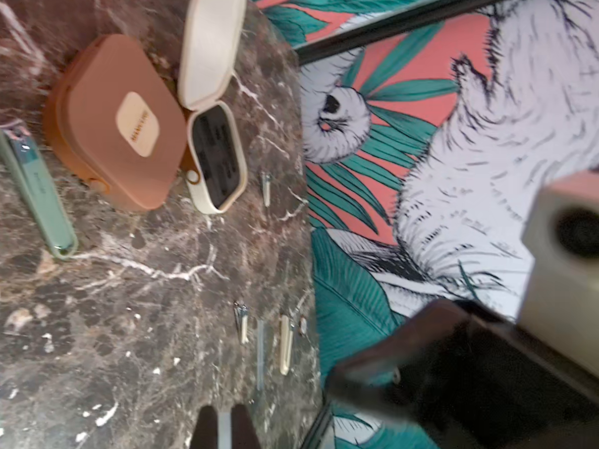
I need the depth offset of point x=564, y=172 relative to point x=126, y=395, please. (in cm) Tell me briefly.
Around 43.5 cm deeper.
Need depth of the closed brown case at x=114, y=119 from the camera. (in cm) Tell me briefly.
Around 22.5 cm.
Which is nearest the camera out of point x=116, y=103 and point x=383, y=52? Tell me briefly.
Point x=116, y=103 is nearer.
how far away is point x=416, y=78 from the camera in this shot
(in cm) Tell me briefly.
75.2 cm or so.
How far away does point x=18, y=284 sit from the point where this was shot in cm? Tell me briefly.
I'd estimate 17.5 cm.
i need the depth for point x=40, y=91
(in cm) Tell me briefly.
It's about 19.8 cm away.
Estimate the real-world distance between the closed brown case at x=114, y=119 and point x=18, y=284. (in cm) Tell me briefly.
Straight line: 12.4 cm.
